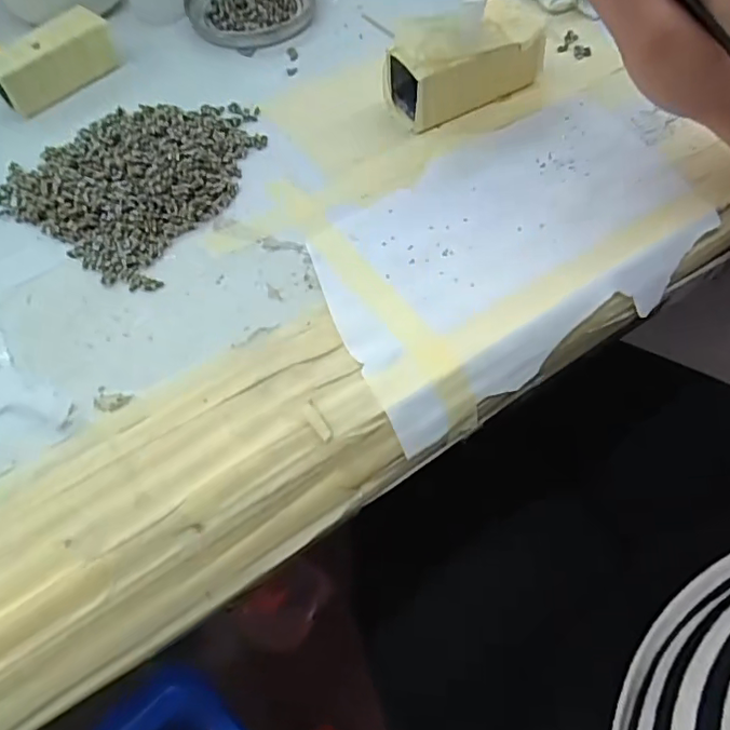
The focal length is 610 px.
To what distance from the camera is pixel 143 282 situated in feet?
0.895

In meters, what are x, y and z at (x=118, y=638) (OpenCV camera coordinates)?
(-0.083, 0.092, 0.209)

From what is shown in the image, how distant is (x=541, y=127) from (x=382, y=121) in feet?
0.273

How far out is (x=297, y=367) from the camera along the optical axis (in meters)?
0.240

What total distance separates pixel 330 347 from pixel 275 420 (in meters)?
0.039

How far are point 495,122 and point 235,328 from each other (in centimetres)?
17.7

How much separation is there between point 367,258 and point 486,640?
233 millimetres

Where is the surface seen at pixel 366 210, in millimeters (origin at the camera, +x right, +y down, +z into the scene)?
(1, -74, 293)

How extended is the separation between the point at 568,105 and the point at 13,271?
287 mm

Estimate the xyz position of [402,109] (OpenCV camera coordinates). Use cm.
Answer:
(2.0, -13.6, 32.5)

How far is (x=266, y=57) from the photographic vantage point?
356mm

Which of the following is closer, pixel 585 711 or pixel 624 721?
pixel 624 721

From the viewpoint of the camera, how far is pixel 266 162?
310 millimetres

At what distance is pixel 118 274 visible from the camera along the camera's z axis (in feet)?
0.901

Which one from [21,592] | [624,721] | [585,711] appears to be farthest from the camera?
[585,711]

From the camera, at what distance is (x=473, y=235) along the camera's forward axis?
27.8 centimetres

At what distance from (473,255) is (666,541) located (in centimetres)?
21.8

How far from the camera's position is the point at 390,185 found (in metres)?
0.296

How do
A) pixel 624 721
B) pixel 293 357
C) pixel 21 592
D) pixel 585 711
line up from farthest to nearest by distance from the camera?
1. pixel 585 711
2. pixel 624 721
3. pixel 293 357
4. pixel 21 592

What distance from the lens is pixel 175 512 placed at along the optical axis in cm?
21.4

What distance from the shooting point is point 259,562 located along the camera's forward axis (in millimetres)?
223

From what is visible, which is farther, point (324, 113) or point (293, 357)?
point (324, 113)
